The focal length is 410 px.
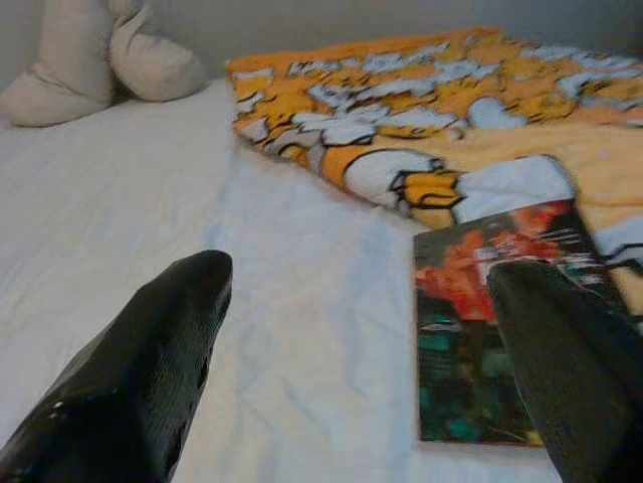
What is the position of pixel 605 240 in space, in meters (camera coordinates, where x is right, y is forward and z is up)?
(0.221, 0.319, 0.000)

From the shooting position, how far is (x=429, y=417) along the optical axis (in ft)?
0.84

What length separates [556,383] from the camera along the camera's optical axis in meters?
0.07

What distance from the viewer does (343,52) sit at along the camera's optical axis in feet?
3.51

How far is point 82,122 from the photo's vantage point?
90.5 cm

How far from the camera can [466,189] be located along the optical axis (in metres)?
0.41

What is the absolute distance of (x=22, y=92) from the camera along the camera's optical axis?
920 millimetres

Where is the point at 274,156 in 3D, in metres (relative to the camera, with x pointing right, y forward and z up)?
(-0.078, 0.620, 0.129)

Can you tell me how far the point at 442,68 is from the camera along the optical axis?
2.915 feet

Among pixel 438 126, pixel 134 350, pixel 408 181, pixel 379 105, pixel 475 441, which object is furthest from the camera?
pixel 379 105

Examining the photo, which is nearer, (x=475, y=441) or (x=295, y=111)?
(x=475, y=441)

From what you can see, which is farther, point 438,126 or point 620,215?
point 438,126

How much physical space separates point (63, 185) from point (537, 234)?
26.50 inches

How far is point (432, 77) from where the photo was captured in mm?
840

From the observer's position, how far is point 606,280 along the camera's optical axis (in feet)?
0.93

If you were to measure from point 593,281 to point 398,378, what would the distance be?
15.4cm

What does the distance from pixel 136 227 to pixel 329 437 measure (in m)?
0.37

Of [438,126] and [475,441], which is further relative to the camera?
[438,126]

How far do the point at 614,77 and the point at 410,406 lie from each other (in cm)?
74.8

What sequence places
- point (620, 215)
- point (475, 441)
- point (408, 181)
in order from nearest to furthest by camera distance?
point (475, 441)
point (620, 215)
point (408, 181)

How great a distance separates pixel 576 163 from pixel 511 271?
386 mm

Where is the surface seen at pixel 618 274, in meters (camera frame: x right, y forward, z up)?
(0.212, 0.293, -0.024)

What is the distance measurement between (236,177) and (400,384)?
1.302ft
